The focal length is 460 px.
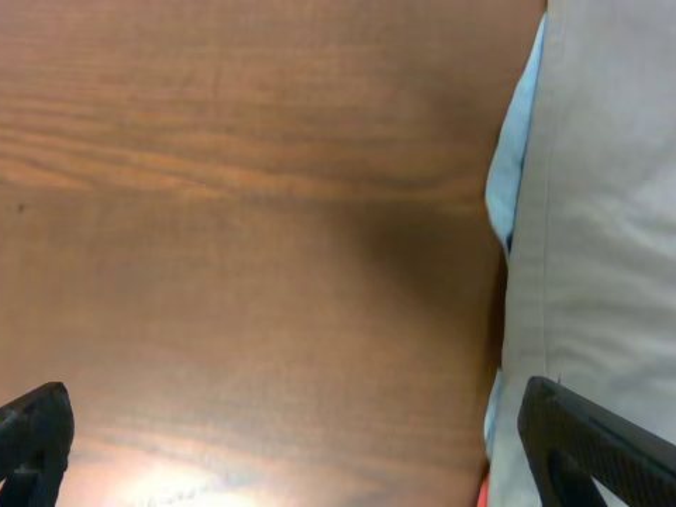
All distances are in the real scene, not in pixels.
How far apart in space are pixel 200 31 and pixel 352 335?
0.871ft

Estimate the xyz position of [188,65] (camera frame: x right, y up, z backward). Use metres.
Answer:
(-0.117, 0.147, -0.346)

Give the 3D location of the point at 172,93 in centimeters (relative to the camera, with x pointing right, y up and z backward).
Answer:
(-12.7, 12.3, -33.8)

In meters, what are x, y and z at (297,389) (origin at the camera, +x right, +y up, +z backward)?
(-0.026, -0.085, -0.286)

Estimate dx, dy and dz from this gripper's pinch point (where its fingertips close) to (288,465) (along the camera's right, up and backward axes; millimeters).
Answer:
(-21, -93, -179)

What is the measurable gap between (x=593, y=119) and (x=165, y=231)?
306 millimetres

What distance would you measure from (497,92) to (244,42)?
19.6 cm

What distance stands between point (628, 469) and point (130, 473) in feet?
0.920

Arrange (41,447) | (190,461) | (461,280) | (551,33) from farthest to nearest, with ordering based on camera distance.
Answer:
1. (551,33)
2. (461,280)
3. (190,461)
4. (41,447)

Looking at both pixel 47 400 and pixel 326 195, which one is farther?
pixel 326 195

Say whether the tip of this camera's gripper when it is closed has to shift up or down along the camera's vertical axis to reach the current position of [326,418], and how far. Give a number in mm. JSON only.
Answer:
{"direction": "down", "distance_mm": 67}

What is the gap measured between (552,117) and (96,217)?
0.331 meters

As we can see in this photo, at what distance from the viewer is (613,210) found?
312mm

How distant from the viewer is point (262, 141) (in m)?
0.330

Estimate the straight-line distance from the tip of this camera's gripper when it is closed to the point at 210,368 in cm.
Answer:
20.9

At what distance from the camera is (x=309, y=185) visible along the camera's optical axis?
0.322m

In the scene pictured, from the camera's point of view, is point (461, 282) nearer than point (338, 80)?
Yes

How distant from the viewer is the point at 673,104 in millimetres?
325

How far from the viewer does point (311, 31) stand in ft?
1.169

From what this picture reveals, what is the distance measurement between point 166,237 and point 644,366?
307 millimetres

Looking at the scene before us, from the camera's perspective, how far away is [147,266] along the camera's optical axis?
302 mm

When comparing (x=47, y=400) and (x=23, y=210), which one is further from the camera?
(x=23, y=210)

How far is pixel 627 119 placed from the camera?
32.7 centimetres

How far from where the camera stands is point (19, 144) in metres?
0.323

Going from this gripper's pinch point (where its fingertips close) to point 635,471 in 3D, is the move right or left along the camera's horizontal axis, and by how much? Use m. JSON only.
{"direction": "right", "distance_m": 0.052}

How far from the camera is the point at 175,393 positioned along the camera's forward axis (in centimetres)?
28.2

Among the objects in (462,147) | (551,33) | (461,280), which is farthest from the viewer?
(551,33)
